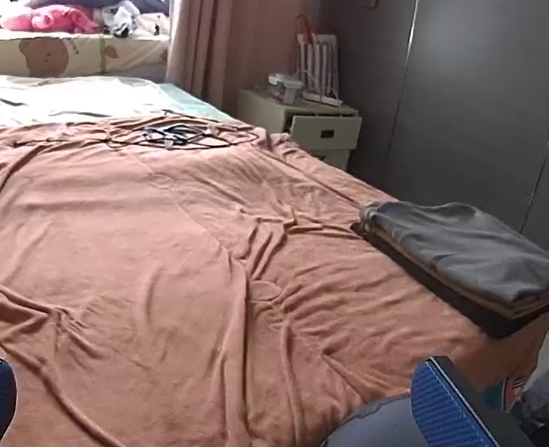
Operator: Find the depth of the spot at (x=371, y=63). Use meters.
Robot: Estimated at 1.973 m.
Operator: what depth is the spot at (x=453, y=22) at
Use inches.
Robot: About 63.9 in from the camera.
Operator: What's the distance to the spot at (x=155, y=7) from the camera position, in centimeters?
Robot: Maybe 199.8 cm.
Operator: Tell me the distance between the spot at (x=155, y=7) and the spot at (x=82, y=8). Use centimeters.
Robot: approx 34.9 cm
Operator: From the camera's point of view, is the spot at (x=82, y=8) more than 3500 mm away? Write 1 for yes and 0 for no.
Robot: 0
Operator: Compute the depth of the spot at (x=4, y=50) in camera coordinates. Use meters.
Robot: 1.489 m.
